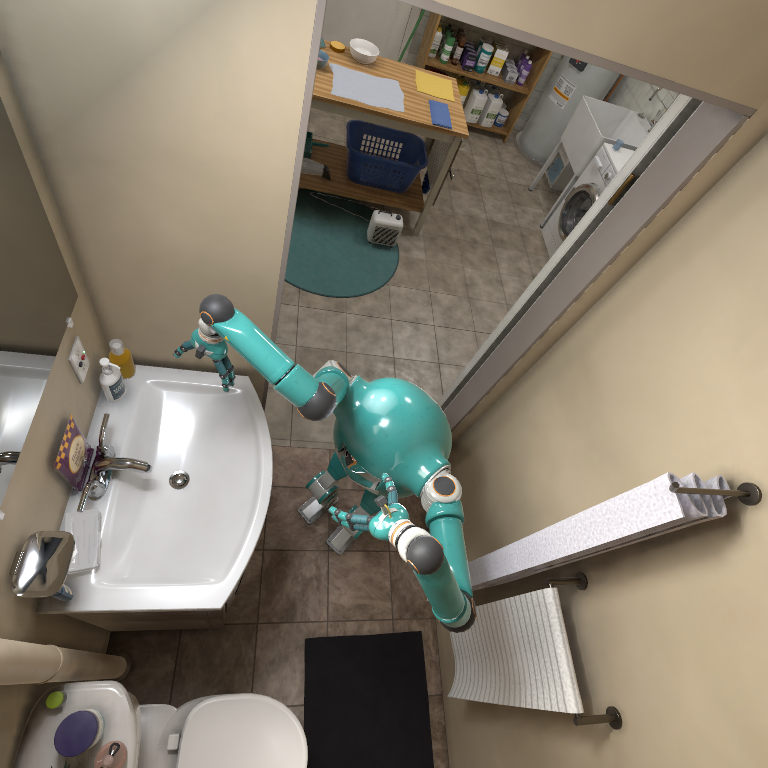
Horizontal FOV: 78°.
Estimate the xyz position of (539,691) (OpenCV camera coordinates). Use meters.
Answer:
(0.417, 0.824, 1.267)

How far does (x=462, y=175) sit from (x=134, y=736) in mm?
4300

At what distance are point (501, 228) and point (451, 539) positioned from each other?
334.8cm

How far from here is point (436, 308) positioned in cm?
329.3

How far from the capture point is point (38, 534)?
1.034 m

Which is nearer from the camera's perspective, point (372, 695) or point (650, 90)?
point (372, 695)

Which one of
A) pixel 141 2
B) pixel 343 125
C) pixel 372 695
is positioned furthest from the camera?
pixel 343 125

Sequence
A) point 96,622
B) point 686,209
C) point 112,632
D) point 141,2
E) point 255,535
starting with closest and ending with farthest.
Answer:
1. point 141,2
2. point 686,209
3. point 255,535
4. point 96,622
5. point 112,632

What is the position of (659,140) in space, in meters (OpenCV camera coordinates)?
(0.656, -0.580, 1.126)

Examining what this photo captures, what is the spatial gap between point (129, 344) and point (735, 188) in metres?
1.627

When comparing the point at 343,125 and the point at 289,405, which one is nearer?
the point at 289,405

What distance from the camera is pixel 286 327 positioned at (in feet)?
9.382

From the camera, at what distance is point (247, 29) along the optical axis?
75.7cm

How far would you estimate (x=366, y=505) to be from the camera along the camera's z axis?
186.7 centimetres

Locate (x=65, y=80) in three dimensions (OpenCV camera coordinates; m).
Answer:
(-0.545, -0.519, 0.809)

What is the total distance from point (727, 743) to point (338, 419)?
1.122 m

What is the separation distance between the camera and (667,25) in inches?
30.70

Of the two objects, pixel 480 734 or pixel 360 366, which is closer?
pixel 480 734

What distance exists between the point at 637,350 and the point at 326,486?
124.4cm

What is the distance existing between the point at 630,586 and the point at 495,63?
14.849 ft

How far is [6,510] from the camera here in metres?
0.946

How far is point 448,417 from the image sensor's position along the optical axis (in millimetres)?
2152

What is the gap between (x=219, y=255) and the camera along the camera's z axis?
45.87 inches
